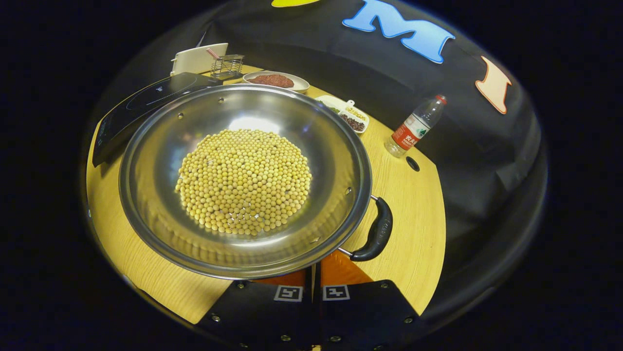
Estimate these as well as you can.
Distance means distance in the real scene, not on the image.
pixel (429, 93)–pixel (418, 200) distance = 38cm
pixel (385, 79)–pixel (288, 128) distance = 41cm
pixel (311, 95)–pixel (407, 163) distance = 37cm
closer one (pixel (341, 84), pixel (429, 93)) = pixel (429, 93)
